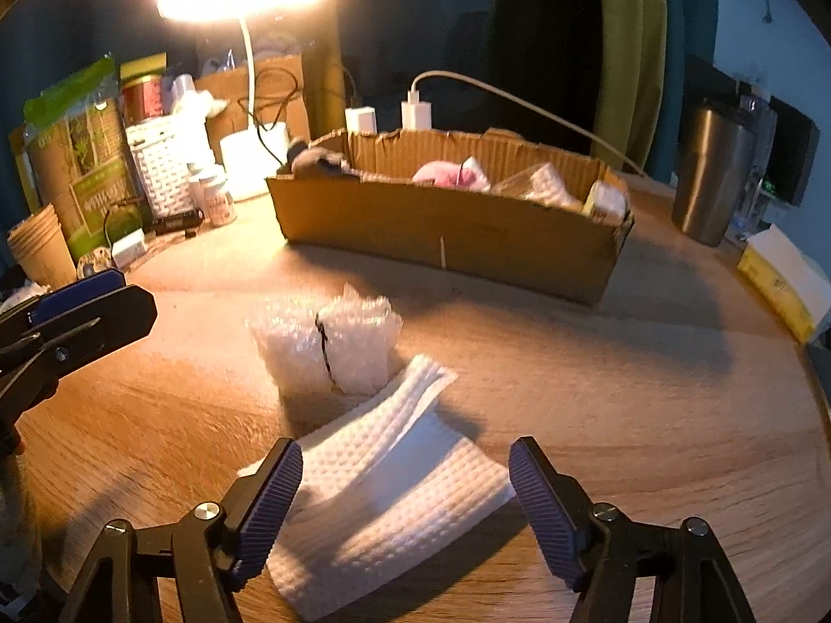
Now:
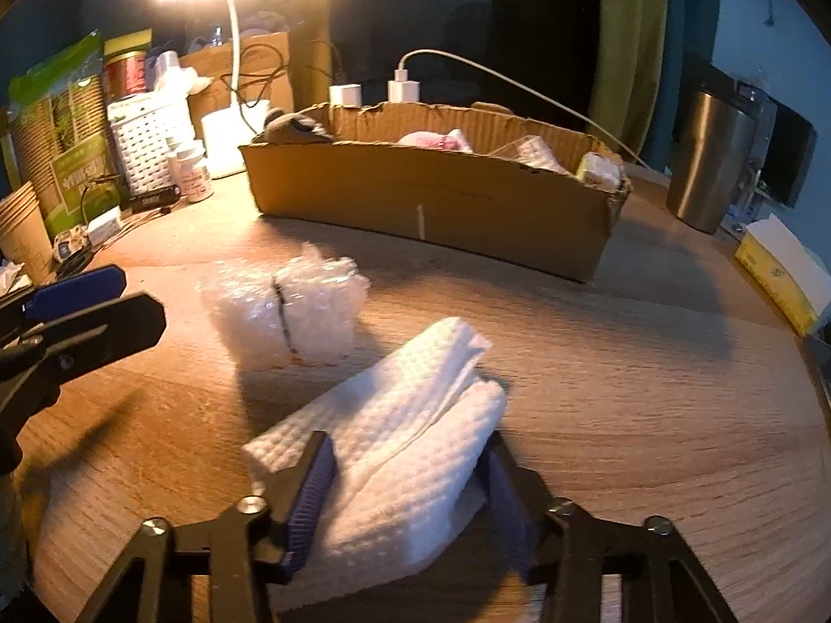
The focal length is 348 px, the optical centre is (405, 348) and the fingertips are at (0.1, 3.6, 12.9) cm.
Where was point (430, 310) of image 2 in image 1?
[453, 337]
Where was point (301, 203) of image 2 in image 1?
[326, 232]
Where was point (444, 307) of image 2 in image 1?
[466, 334]
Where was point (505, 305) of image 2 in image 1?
[521, 331]
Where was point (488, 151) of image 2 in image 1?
[501, 180]
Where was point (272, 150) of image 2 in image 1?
[298, 185]
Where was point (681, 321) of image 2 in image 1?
[683, 338]
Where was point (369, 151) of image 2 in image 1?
[392, 189]
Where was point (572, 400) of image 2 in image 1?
[581, 417]
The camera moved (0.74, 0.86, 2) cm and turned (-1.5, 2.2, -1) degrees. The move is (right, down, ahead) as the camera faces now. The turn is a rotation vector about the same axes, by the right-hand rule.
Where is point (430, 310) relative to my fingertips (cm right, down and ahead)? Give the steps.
Same point in image 1: (453, 337)
Lens distortion: small
Without the rotation = (453, 337) rotated by (1.5, -2.2, 1) degrees = (440, 329)
Parallax in y = 329 - 310 = 19 px
Pixels from centre = 329 - 348 = -19 px
Depth = (focal length * move down - pixels from centre * move ahead) / parallax = (348 * 0.86 - (-19) * 2) / 19 = (299.28 - (-38)) / 19 = 337.28 / 19 = 17.8 cm
Right of the camera = (x - centre x) * depth / focal length = (430 - 405) * 17.8 / 348 = 1.3 cm
Down from the camera = (y - centre y) * depth / focal length = (310 - 348) * 17.8 / 348 = -1.9 cm
From the fingertips = (right, down, depth) - fingertips = (1.3, -1.9, 17.8) - (0.1, 3.6, 12.9) = (1.2, -5.5, 4.9) cm
Would the fingertips close on that exact spot? no
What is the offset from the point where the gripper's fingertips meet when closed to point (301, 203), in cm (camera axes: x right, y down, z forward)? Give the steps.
Same point in image 1: (326, 232)
Lens distortion: too large to triangulate
Estimated depth: about 23.1 cm
Right of the camera: about -7.6 cm
Down from the camera: about -10.6 cm
From the fingertips = (right, down, depth) - fingertips = (-7.6, -10.6, 23.1) - (0.1, 3.6, 12.9) = (-7.7, -14.2, 10.2) cm
Would the fingertips close on that exact spot? no
